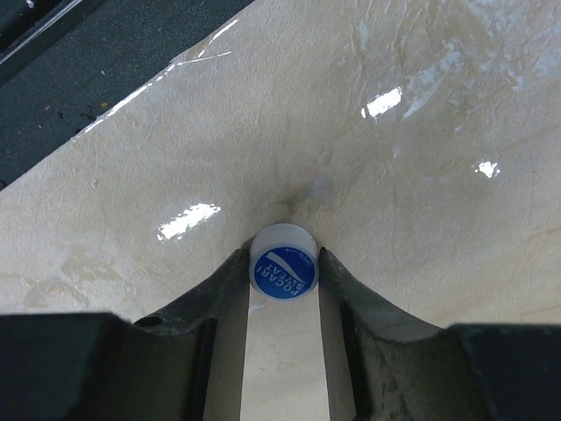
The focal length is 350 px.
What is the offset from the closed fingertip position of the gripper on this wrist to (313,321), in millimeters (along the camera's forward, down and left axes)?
(18, 34, -14)

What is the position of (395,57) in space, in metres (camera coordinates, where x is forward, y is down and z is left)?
(0.124, -0.057, -0.039)

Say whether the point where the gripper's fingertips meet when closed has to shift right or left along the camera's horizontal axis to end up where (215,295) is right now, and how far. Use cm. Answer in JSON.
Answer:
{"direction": "left", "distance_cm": 1.8}

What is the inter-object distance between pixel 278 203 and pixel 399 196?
5.1 cm

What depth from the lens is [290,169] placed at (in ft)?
0.46

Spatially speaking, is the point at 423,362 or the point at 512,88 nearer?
the point at 423,362

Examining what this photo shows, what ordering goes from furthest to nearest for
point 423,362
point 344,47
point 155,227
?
point 155,227
point 344,47
point 423,362

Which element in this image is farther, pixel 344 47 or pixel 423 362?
pixel 344 47

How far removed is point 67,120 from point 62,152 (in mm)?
13

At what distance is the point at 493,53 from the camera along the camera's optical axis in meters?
0.12

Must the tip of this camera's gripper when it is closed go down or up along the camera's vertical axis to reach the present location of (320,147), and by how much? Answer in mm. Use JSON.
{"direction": "up", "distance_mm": 45}

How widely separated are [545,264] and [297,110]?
135 millimetres

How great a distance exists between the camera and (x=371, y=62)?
0.12 meters

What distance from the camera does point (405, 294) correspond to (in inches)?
6.41

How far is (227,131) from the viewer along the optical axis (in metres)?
0.13

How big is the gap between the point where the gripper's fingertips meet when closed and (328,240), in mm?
21

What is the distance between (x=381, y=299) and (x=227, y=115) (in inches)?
3.38

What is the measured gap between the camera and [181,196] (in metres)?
0.14

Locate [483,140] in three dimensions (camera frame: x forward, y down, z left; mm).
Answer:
(136, -30, -78)

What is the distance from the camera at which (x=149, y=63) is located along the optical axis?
0.12m

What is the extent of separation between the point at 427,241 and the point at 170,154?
115 mm

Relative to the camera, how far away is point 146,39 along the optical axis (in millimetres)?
120

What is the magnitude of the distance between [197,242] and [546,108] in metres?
0.15

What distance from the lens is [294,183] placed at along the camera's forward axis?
14.1 centimetres

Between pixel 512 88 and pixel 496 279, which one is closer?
pixel 512 88

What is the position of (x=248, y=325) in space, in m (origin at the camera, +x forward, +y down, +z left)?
(0.168, 0.054, 0.019)

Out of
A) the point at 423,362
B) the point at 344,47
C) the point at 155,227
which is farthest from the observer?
the point at 155,227
